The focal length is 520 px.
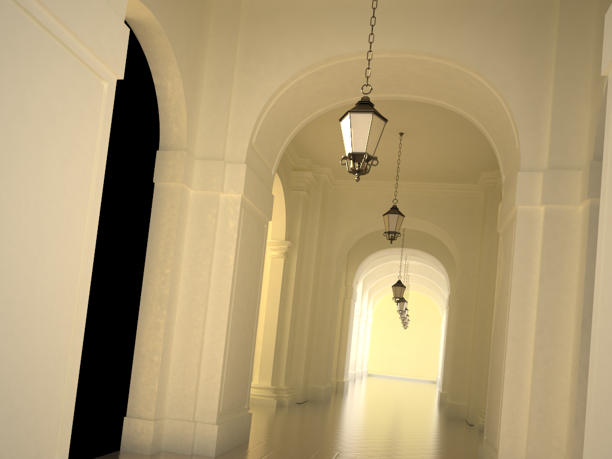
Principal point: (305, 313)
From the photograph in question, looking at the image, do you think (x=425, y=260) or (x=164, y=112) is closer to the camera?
(x=164, y=112)

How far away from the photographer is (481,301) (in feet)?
44.8

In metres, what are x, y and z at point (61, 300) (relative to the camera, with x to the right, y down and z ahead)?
(-1.76, -0.09, 3.78)

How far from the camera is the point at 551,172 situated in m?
6.29

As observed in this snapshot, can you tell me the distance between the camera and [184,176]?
6970 millimetres

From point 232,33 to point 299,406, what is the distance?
914cm

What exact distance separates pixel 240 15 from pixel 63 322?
5658 millimetres

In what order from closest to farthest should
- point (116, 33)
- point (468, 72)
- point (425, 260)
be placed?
point (116, 33)
point (468, 72)
point (425, 260)

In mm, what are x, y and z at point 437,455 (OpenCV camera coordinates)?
(2191, 2372, 8701)

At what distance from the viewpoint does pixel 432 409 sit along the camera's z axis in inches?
659

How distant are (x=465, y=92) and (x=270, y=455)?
19.1 feet

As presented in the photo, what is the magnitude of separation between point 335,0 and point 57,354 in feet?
20.1

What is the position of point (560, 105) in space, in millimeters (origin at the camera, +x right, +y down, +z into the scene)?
(3097, -2527, 6373)

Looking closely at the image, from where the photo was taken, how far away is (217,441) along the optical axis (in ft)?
22.9

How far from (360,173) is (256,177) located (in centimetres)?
270

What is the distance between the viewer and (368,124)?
17.0 feet

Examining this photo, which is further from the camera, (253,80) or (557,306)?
(253,80)

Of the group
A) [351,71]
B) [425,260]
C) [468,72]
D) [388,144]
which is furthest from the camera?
[425,260]

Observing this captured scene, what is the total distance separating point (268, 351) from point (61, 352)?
9.79 metres

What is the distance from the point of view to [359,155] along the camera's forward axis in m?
5.25

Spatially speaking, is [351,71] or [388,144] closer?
[351,71]

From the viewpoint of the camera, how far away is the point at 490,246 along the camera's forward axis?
13.7m

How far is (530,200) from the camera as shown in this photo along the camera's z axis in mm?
6413
